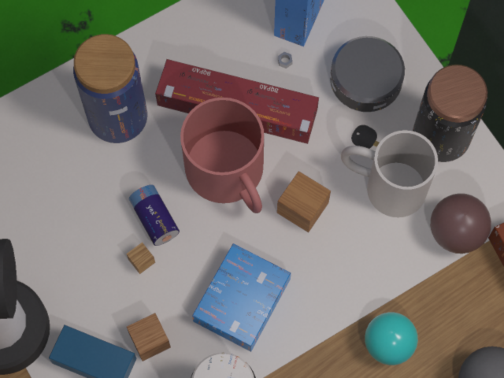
Q: From the mug at (398,167), how far is the box at (90,355)?
a. 10.6 feet
b. 2.7 feet
c. 1.3 feet
d. 5.3 feet
A: c
Q: What's the distance to the mug at (398,167) from the camera position?
a. 9.8 feet
b. 4.8 feet
c. 19.7 feet
d. 39.9 feet
A: b
Q: What's the distance to pixel (421,181) from the camera position?
a. 4.8 feet
b. 8.1 feet
A: a
Q: Need to know the nearer one: pixel (13,290) or pixel (294,122).
a. pixel (294,122)
b. pixel (13,290)
A: b
Q: camera to pixel (369,299) distance pls
a. 7.5 feet
b. 4.7 feet
c. 12.1 feet
d. 19.6 feet
A: b
Q: From the camera, how far is the box at (90,355)?
a. 4.5 feet
b. 8.1 feet
A: a
Q: How far is pixel (13,290) located from pixel (5,360)?
a. 0.3 feet
b. 0.5 feet
A: b
